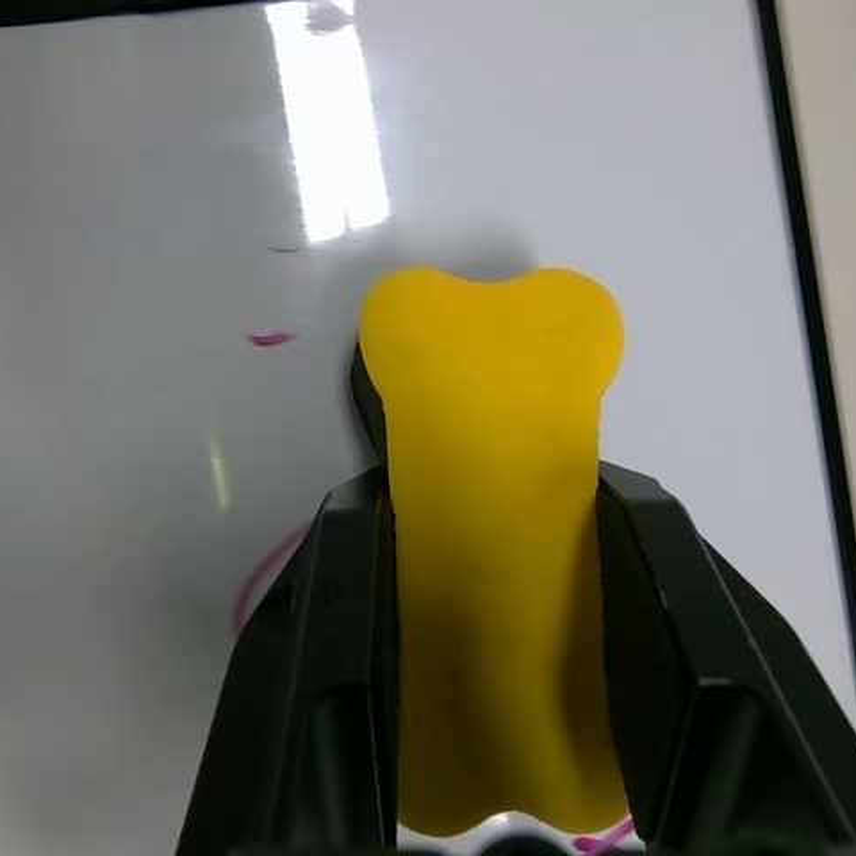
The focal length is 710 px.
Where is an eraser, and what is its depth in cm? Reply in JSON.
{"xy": [493, 535], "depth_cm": 8.2}
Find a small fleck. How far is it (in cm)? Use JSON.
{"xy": [268, 339], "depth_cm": 10.6}
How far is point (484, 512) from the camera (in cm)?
8.2
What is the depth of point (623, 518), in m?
0.08
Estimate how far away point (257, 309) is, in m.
0.10
